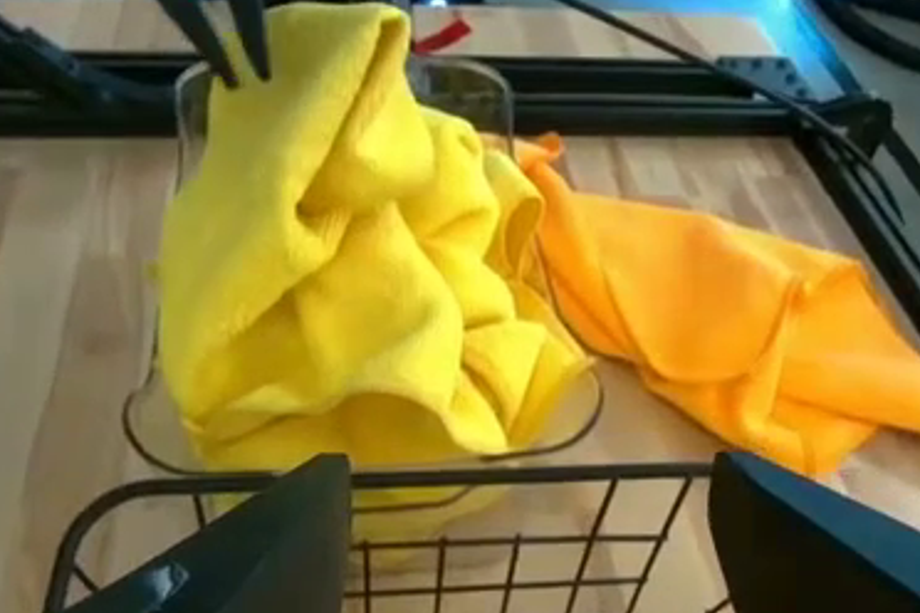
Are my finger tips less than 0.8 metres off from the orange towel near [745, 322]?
yep
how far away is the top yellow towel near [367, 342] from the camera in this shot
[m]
0.268
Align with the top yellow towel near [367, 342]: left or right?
left
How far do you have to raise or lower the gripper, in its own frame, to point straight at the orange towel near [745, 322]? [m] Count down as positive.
0.070
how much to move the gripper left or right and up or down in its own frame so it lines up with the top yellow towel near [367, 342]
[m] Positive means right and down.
[-0.046, 0.034]
